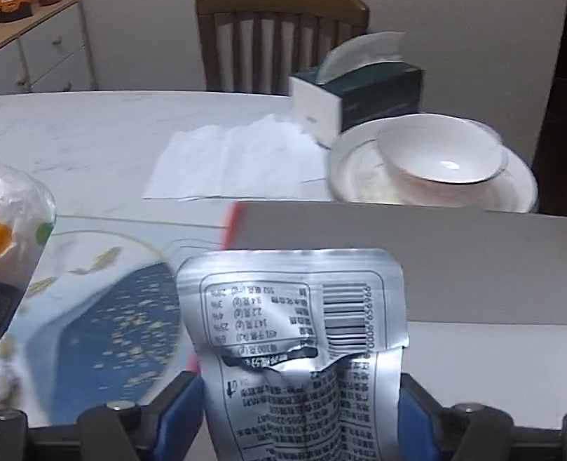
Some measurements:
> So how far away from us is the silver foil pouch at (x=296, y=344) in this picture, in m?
About 0.138 metres from the camera.
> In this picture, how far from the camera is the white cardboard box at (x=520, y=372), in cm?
It's roughly 35.2 centimetres from the lens.
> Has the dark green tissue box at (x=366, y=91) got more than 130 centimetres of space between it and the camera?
No
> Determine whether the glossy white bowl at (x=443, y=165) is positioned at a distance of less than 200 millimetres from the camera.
No
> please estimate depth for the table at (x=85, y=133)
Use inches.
Looks like 26.3 inches.
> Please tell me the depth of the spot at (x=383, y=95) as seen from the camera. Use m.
Roughly 0.591 metres from the viewpoint.
